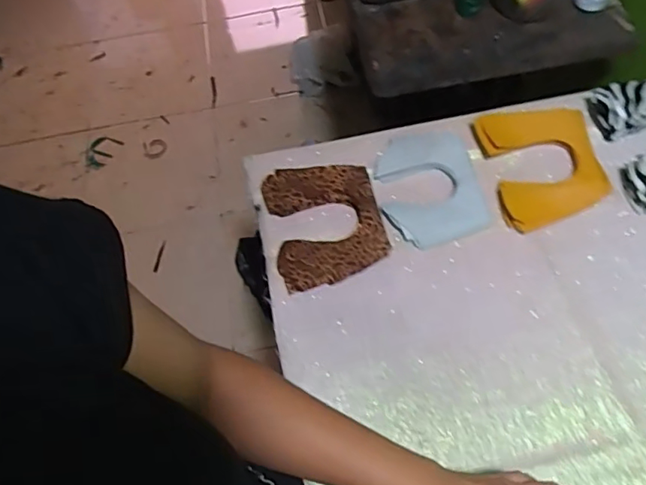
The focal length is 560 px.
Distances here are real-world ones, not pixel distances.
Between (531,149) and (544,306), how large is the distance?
20.2 centimetres

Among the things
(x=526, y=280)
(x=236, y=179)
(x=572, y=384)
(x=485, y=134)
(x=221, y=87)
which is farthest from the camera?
(x=221, y=87)

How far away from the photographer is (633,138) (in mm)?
715

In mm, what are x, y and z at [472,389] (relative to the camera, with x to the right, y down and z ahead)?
(156, 152, 586)

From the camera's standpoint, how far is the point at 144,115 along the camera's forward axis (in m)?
1.824

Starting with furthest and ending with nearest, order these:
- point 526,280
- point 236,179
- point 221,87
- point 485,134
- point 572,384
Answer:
point 221,87 → point 236,179 → point 485,134 → point 526,280 → point 572,384

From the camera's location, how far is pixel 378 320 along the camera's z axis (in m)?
0.629

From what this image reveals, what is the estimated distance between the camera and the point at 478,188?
2.254 ft

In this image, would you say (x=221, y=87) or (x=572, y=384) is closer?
(x=572, y=384)

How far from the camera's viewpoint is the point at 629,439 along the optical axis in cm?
55.1

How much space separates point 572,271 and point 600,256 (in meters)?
0.038

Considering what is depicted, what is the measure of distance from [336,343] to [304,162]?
0.794 ft

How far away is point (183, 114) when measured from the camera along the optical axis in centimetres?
183.0

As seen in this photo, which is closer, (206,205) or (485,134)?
(485,134)

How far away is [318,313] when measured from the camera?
63.6 cm

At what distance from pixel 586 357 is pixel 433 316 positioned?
16.3cm

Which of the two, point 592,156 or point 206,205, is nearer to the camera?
point 592,156

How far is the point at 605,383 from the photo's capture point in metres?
0.581

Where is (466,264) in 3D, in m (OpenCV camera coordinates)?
(0.168, 0.025, 0.656)

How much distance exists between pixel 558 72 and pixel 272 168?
17.90 inches

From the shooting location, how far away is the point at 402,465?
0.418 m

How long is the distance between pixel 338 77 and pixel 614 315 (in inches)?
49.04

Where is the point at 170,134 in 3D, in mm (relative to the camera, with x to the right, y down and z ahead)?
(-521, -366, 1896)
